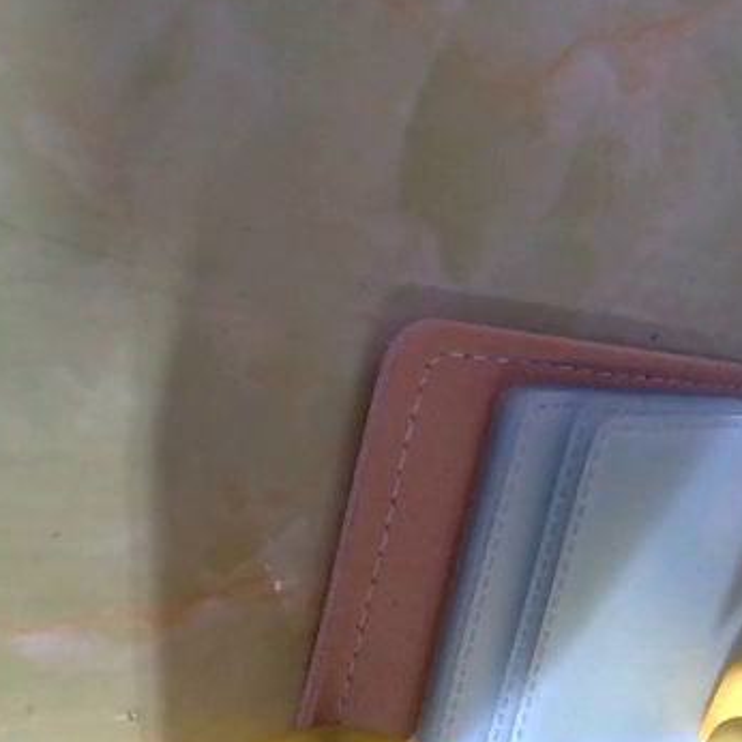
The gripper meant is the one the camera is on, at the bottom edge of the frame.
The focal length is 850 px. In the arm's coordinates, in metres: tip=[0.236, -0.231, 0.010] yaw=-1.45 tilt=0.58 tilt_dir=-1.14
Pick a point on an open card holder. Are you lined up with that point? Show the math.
Open card holder: at (389, 505)
Going straight down, the gripper lands at: (329, 719)
Error right in the image ~ 0.005 m
Error up in the image ~ 0.026 m
Image right, in the arm's axes = (cos(yaw), sin(yaw)) = (cos(-1.45), sin(-1.45)) = (0.121, -0.993)
Image up, in the arm's axes = (-sin(yaw), cos(yaw)) = (0.993, 0.121)
Move = error right * image right + error up * image up = 0.005 * (0.121, -0.993) + 0.026 * (0.993, 0.121) = (0.026, -0.002) m
Goal = tip + move = (0.236, -0.231) + (0.026, -0.002) = (0.262, -0.233) m
Length of the move = sqrt(0.026**2 + (-0.002)**2) = 0.026 m
Lined up (within 0.02 m)? 0.026 >= 0.02, so no
